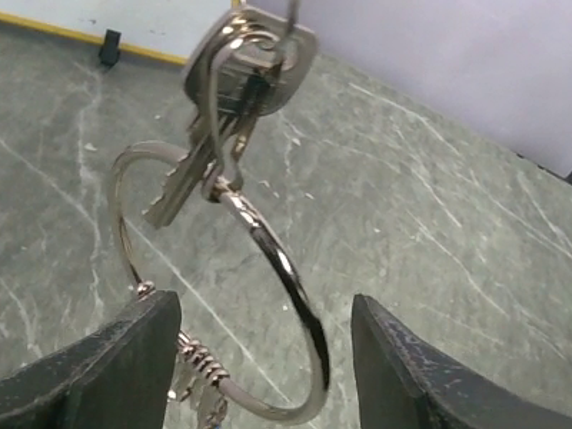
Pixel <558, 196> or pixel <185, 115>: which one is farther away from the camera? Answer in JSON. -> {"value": "pixel <558, 196>"}
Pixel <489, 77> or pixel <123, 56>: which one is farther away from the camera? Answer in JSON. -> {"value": "pixel <489, 77>"}
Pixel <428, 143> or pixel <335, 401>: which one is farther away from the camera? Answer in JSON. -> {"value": "pixel <428, 143>"}
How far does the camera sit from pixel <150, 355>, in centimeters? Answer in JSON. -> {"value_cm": 12.2}
